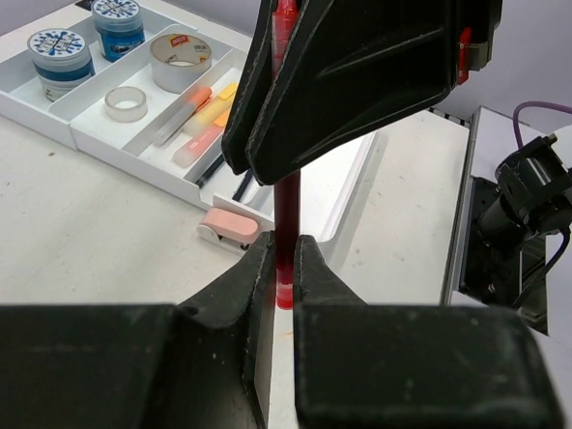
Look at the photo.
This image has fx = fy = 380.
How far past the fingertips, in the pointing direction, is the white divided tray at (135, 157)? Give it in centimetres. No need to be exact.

22 centimetres or so.

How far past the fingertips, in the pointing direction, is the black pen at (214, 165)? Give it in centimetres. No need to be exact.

25 centimetres or so.

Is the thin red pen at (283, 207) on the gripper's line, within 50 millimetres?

yes

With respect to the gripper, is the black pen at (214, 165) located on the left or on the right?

Confirmed: left.

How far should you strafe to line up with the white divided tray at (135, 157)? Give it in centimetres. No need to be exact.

Probably 18 centimetres to the left.

